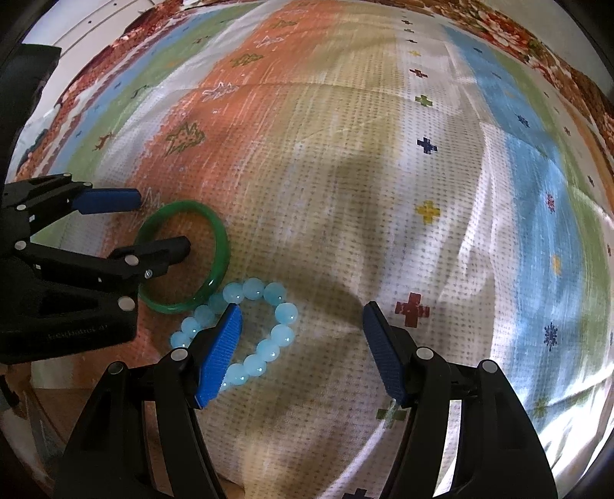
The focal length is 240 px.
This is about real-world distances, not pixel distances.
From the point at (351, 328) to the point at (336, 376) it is 26 mm.
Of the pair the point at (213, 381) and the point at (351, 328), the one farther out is the point at (351, 328).
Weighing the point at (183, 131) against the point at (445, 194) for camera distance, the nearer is the point at (445, 194).
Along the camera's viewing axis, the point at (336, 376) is 104 mm out.
